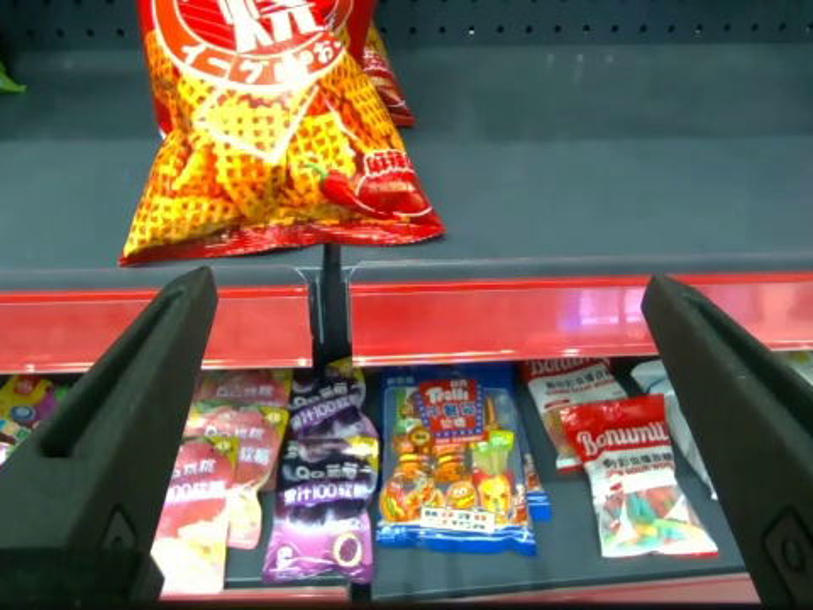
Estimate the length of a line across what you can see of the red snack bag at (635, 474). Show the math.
True span: about 16.9 cm
Edge pixels: (613, 401), (659, 552)
Span in the image = sqrt((659 - 613)^2 + (552 - 401)^2) = 158 px
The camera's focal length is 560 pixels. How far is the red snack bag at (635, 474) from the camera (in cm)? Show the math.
Distance = focal length * true span / span in the image = 560 * 16.9 / 158 = 59.9 cm
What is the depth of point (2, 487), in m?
0.071
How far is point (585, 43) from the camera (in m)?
0.470
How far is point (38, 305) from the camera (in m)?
0.258
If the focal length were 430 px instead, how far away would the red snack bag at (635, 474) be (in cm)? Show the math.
Distance = focal length * true span / span in the image = 430 * 16.9 / 158 = 46.0 cm
